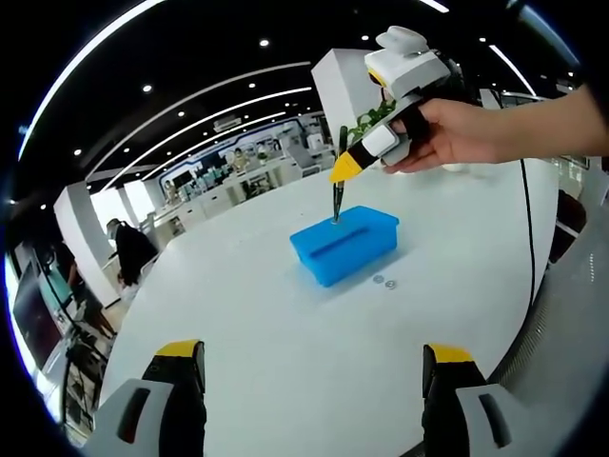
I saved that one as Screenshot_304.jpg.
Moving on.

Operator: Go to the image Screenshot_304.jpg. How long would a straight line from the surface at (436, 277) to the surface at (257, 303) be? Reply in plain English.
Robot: As the crow flies, the surface at (436, 277) to the surface at (257, 303) is 28.8 cm.
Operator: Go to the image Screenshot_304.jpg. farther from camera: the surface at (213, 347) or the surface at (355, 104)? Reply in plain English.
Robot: As for the surface at (213, 347) and the surface at (355, 104), the farther away is the surface at (355, 104).
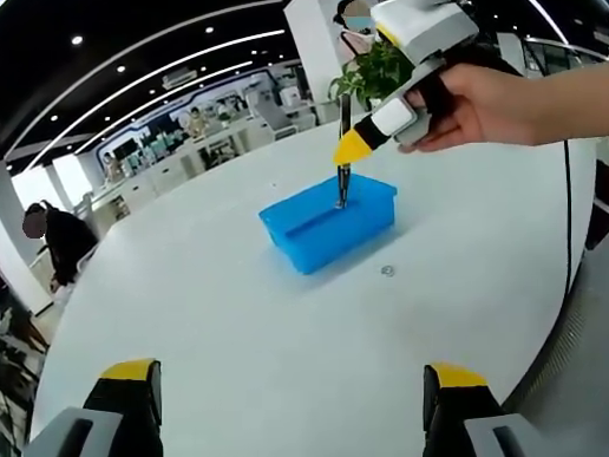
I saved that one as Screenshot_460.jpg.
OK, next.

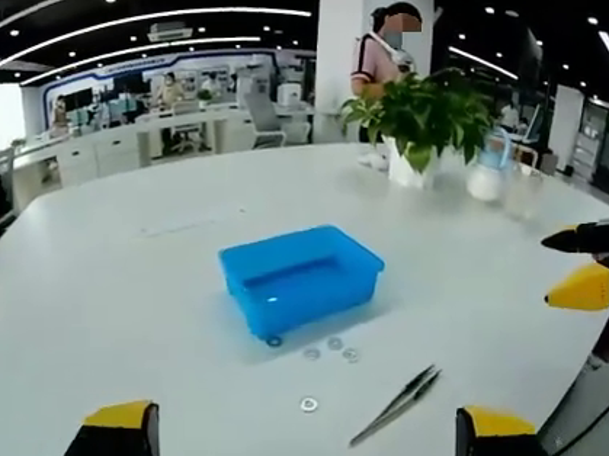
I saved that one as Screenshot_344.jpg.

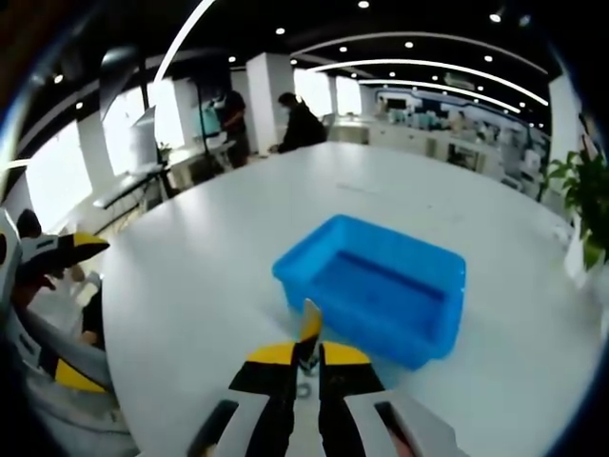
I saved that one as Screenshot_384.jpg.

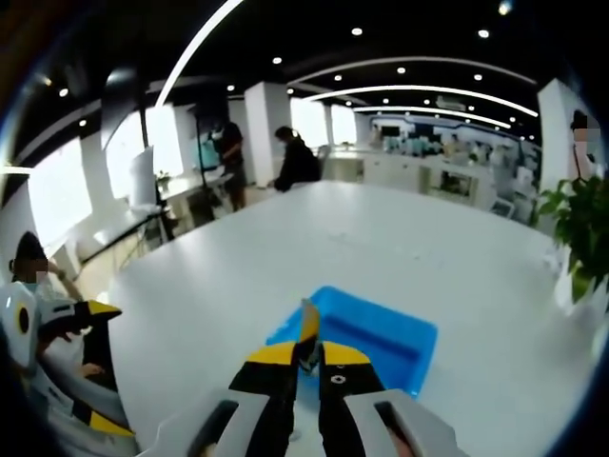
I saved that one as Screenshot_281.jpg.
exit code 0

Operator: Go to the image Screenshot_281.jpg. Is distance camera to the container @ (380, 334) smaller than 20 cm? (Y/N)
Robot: N.
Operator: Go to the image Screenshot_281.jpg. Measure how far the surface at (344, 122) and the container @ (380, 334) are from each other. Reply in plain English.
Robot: The distance of the surface at (344, 122) from the container @ (380, 334) is about 592.8 cm.
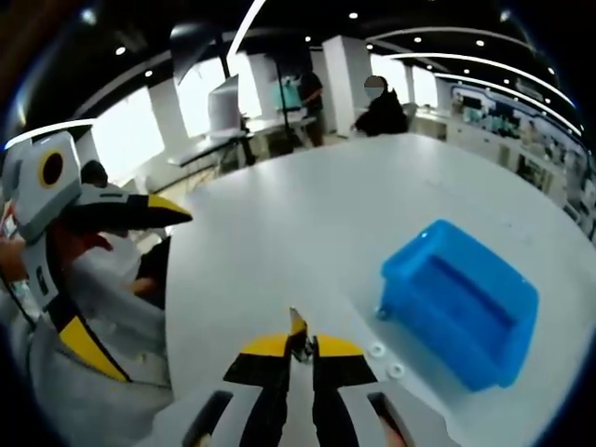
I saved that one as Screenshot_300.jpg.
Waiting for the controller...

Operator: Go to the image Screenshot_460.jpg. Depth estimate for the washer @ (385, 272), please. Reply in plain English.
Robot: From where the picture was taken, the washer @ (385, 272) is about 27.4 cm away.
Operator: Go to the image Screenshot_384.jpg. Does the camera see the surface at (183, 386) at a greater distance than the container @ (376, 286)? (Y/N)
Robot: N.
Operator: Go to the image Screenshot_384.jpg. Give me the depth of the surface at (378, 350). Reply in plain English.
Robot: The depth of the surface at (378, 350) is 15.3 cm.
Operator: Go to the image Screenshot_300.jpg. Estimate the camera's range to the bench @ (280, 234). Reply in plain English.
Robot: The image puts the bench @ (280, 234) at a depth of 31.5 cm.
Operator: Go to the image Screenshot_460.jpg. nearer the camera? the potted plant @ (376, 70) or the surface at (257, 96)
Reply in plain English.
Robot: Measured from the camera, the closer of the potted plant @ (376, 70) and the surface at (257, 96) is the potted plant @ (376, 70).
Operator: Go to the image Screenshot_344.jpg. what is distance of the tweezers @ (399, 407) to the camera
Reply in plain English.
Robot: The image puts the tweezers @ (399, 407) at a depth of 23.5 cm.
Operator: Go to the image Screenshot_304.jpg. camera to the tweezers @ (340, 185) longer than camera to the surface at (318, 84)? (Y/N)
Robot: N.
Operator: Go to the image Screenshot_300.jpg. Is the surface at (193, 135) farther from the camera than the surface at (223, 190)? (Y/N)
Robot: Y.
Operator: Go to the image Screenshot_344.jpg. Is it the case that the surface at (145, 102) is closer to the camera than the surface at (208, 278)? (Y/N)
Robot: N.
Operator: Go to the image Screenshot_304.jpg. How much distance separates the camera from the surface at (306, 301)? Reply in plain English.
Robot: Along the camera's viewing axis, the surface at (306, 301) is 29.8 cm out.
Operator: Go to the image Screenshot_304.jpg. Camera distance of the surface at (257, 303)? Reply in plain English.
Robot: The estimated depth of the surface at (257, 303) from the camera is 32.3 cm.
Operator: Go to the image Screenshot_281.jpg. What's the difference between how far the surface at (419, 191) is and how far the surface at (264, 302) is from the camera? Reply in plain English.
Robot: The range offset of the surface at (419, 191) beyond the surface at (264, 302) is 182.3 cm.
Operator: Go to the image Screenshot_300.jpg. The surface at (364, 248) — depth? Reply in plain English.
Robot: By my estimate, the surface at (364, 248) is 26.1 cm from the camera.
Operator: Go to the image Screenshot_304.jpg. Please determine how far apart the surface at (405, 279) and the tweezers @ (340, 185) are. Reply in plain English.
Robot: The vector from the surface at (405, 279) to the tweezers @ (340, 185) has a length of 16.6 cm.
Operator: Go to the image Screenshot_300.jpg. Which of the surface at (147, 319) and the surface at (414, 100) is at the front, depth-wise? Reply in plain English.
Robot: When the surface at (147, 319) and the surface at (414, 100) are compared by distance to the camera, the closer is the surface at (147, 319).
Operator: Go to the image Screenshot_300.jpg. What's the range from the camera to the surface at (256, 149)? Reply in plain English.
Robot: The z-distance from the camera to the surface at (256, 149) is 245.6 cm.
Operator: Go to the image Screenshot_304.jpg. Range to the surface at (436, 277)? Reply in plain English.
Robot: The surface at (436, 277) has a depth from the camera of 25.7 cm.
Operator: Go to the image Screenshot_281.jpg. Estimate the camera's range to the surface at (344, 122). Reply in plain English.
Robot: The depth at the surface at (344, 122) is 492.6 cm.
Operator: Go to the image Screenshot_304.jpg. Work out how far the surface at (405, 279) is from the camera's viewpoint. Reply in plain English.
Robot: The image puts the surface at (405, 279) at a depth of 27.5 cm.
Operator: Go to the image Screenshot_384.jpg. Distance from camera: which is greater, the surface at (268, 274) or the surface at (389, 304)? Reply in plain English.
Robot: Of the surface at (268, 274) and the surface at (389, 304), the camera is farther from the surface at (268, 274).
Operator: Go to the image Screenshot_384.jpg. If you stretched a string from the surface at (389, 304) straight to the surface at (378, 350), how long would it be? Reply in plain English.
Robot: In the real scene, the surface at (389, 304) and the surface at (378, 350) are separated by 5.9 cm, point to point.
